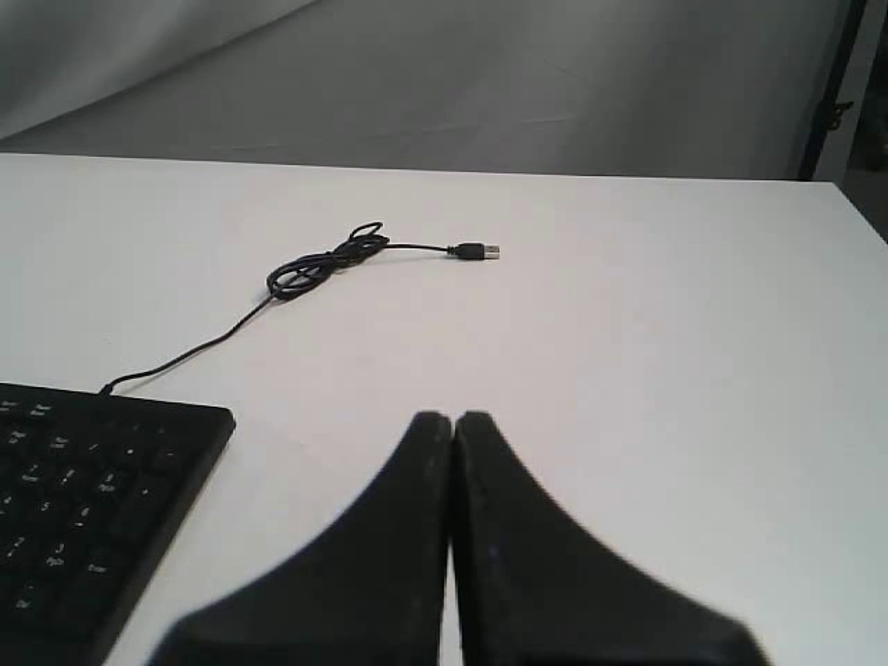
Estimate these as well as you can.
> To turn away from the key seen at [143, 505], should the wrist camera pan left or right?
right
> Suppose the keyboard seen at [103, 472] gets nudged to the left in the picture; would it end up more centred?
no
